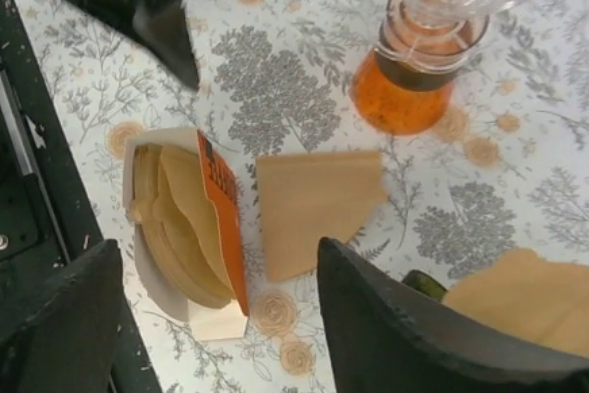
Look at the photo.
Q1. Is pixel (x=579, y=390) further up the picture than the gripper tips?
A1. No.

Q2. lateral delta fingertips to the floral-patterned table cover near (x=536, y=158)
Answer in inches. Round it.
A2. Right 11 inches.

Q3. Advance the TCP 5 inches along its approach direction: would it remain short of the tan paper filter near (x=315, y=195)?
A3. Yes.

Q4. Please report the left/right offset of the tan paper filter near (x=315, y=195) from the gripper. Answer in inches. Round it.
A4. Right 3 inches.

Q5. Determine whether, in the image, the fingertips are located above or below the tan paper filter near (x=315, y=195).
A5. Below.

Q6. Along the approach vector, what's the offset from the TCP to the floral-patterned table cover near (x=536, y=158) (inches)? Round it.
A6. 9 inches.

